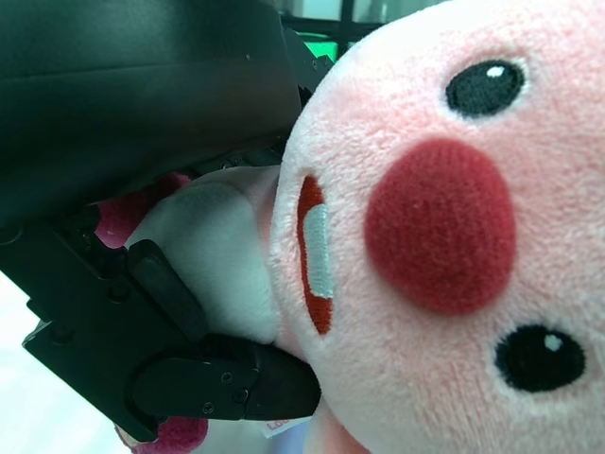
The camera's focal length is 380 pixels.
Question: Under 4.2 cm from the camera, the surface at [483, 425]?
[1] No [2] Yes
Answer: [1]

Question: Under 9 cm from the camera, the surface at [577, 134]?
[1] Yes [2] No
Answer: [1]

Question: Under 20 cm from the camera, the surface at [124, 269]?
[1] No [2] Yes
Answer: [2]

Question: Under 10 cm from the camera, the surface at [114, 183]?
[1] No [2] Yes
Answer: [2]

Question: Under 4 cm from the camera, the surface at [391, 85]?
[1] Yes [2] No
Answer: [2]

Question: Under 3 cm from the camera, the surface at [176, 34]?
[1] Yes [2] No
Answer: [2]

